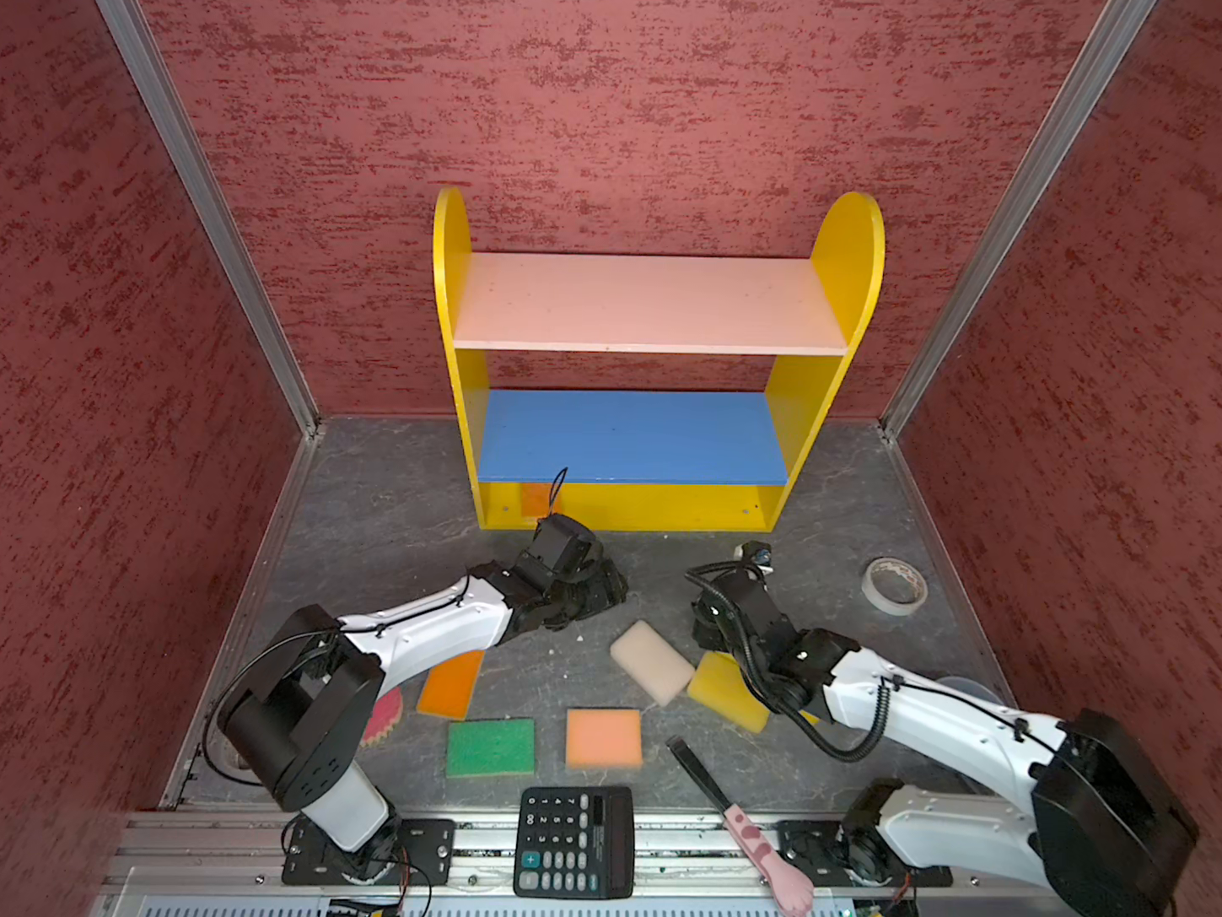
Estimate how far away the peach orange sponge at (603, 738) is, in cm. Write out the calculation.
Real size ≈ 10.7 cm
Opposite edges: (563, 738), (643, 738)
Size in the image = 643 - 563 = 80 px
Focal length ≈ 610 px
Depth = focal length × real size / size in the image = 610 × 10.7 / 80 = 81.6 cm
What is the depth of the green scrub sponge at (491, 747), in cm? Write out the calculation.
Real size ≈ 12.3 cm
Opposite edges: (445, 747), (537, 747)
Size in the image = 537 - 445 = 92 px
Depth = focal length × real size / size in the image = 610 × 12.3 / 92 = 81.6 cm
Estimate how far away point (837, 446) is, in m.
1.205
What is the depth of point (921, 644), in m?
0.944
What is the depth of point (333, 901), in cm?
72.8
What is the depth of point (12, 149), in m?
0.613
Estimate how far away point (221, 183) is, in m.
0.910
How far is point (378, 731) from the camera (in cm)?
83.2
